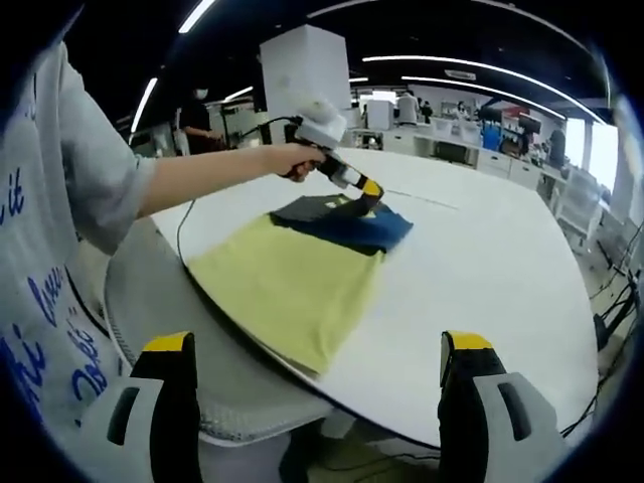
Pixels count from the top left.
estimated depth of the spot at pixel (377,72) ... 486.8 cm
estimated depth of the flat yellow-and-navy garment at pixel (302,277) ... 35.7 cm
estimated depth of the spot at pixel (319,393) ... 19.9 cm
estimated depth of the spot at pixel (279,360) ... 23.7 cm
